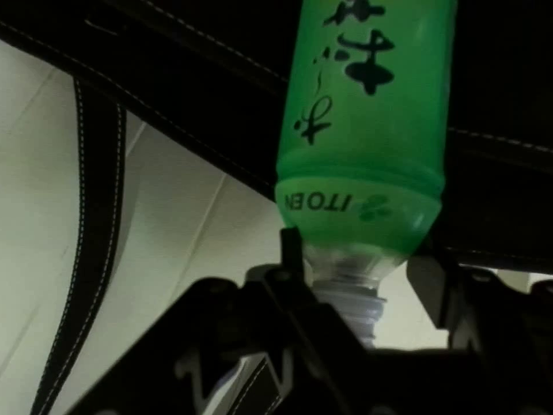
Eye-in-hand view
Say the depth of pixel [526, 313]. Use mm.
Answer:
116 mm.
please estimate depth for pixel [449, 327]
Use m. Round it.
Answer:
0.13 m.
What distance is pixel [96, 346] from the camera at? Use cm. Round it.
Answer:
32 cm.
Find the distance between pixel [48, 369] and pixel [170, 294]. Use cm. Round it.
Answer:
10 cm.
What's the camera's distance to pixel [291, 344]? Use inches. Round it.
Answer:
4 in.
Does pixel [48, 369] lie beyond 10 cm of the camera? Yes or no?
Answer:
Yes.
